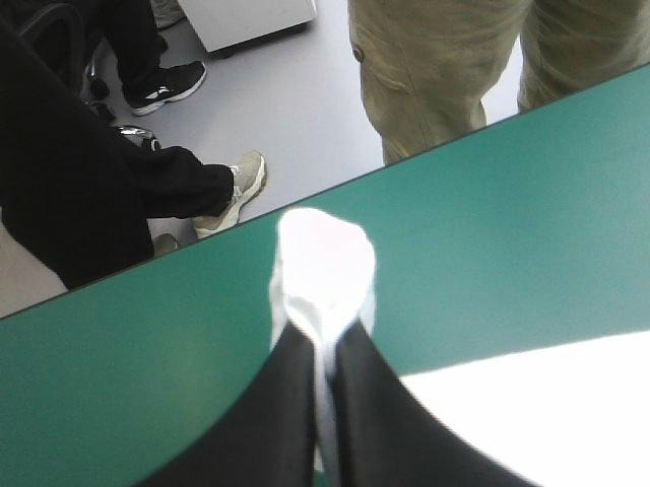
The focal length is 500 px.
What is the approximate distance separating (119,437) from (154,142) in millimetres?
1226

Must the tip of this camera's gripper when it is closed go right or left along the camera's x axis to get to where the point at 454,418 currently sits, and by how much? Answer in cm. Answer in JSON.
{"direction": "right", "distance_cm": 6.3}

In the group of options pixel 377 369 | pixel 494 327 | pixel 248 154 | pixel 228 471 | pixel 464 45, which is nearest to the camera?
pixel 228 471

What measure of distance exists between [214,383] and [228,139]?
48.76 inches

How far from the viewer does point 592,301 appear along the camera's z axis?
25.5cm

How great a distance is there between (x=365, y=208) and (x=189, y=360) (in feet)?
0.469

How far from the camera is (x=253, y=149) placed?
1422 millimetres

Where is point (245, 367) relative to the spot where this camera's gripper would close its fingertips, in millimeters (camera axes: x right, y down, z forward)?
(-45, 54, 169)

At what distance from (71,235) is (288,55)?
0.948 meters

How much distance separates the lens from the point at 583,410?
0.232 meters

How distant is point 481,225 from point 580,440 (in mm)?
119

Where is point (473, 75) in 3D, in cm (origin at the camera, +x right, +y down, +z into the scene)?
(15.6, -14.6, 51.5)

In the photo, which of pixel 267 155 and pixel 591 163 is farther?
pixel 267 155

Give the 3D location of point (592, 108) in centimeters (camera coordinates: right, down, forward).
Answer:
(16.9, -6.9, 31.5)

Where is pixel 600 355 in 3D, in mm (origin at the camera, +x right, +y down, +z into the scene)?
(133, 65, 241)

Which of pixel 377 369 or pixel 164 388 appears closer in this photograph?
pixel 377 369

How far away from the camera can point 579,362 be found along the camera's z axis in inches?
9.54

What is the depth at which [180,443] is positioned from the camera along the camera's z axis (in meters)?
0.277

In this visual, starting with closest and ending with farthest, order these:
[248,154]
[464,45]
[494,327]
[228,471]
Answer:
[228,471]
[494,327]
[464,45]
[248,154]

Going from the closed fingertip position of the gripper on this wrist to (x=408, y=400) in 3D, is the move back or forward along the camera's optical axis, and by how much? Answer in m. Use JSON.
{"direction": "back", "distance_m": 0.040}

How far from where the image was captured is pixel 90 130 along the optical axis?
2.713 feet

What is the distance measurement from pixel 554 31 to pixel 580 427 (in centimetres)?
46.2

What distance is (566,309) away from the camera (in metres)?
0.256

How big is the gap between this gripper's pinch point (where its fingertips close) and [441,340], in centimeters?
16.2

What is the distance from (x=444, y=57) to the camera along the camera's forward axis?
0.492 meters

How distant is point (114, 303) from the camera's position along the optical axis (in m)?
0.342

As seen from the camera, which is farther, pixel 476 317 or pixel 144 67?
pixel 144 67
